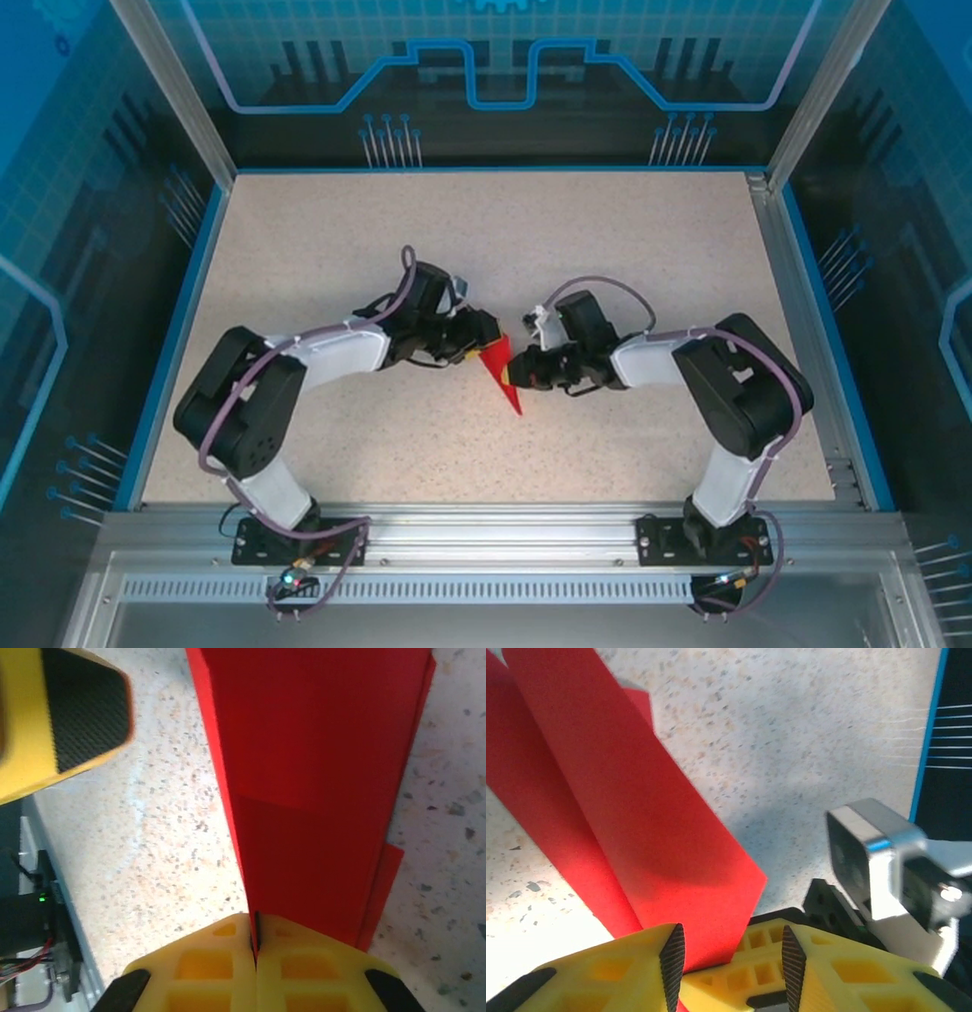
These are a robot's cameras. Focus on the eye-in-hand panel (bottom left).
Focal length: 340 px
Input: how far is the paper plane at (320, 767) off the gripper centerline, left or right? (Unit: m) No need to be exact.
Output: right by 0.02 m
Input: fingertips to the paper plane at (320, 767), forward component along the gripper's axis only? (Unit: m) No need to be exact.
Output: 0.02 m
